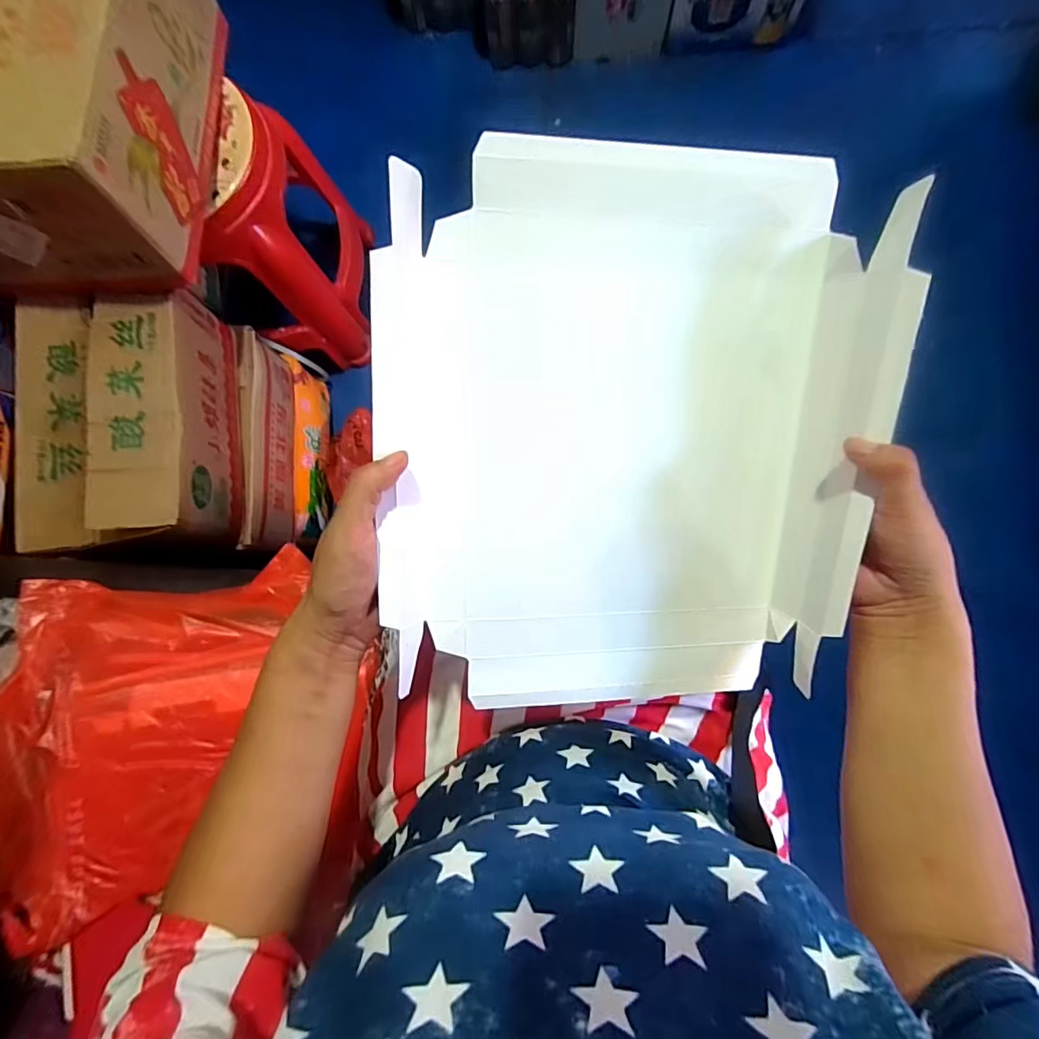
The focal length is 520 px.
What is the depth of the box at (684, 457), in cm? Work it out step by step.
Opposite edges: (651, 143), (651, 698)
Actual size ≈ 35.6 cm
Size in the image = 698 − 143 = 555 px
Depth = focal length × actual size / size in the image = 520 × 35.6 / 555 = 33.4 cm
